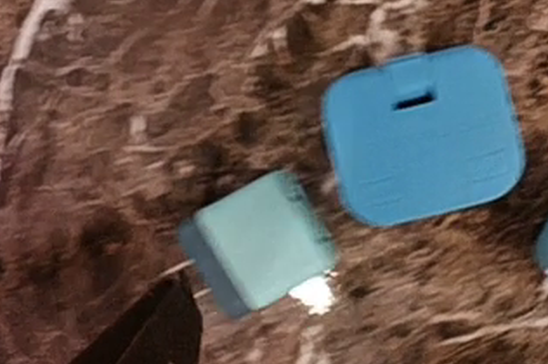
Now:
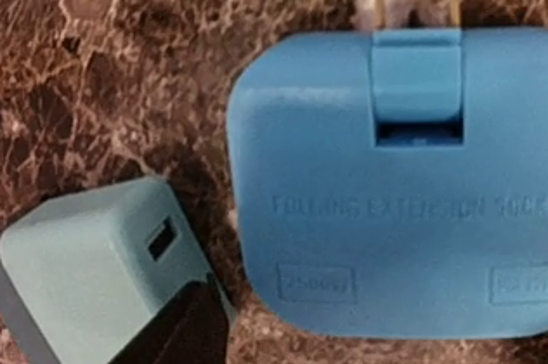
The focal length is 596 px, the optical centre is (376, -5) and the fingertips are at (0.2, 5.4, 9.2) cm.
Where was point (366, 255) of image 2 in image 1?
[404, 167]
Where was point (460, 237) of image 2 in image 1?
[445, 148]
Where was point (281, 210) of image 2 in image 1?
[360, 152]
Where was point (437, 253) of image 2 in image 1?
[437, 158]
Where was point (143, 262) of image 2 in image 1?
[290, 200]
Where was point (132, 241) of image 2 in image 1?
[282, 191]
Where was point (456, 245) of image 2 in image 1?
[445, 152]
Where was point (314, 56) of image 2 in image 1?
[359, 77]
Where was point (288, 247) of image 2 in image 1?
[367, 171]
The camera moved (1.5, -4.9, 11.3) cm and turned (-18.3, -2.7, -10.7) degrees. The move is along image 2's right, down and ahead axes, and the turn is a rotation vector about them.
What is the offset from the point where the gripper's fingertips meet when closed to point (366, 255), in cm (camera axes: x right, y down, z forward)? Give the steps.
In image 1: (404, 167)
Lens distortion: large, but it mostly cancels out here
Corrected for the turn = (404, 167) rotated by (18.3, 2.7, 10.7) degrees = (417, -22)
Shift in y = -22 - 255 = -277 px
Pixels from centre = -22 - (-5) = -17 px
Depth = (focal length × move down - pixels from centre × move ahead) / shift = (596 × (-4.9) - (-17) × 11.3) / (-277) = (-2920.4 - (-192.1)) / (-277) = -2728.3 / (-277) = 9.8 cm
Right of the camera ≈ -0.2 cm
Down from the camera ≈ 4.6 cm
From the fingertips = (right, down, depth) - fingertips = (-0.2, 4.6, 9.8) - (0.2, 5.4, 9.2) = (-0.4, -0.8, 0.6) cm
Between the fingers? maybe
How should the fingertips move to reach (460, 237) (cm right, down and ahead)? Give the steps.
In image 1: (445, 148)
Lens distortion: large, but it mostly cancels out here
Corrected for the turn = (445, 148) rotated by (18.3, 2.7, 10.7) degrees = (460, -32)
Shift in y = -32 - 237 = -269 px
Pixels from centre = -32 - (-5) = -27 px
Depth = (focal length × move down - pixels from centre × move ahead) / shift = (596 × (-4.9) - (-27) × 11.3) / (-269) = (-2920.4 - (-305.1)) / (-269) = -2615.3 / (-269) = 9.7 cm
Right of the camera ≈ 1.5 cm
Down from the camera ≈ 4.2 cm
From the fingertips = (right, down, depth) - fingertips = (1.5, 4.2, 9.7) - (0.2, 5.4, 9.2) = (1.3, -1.2, 0.5) cm
Between the fingers? maybe
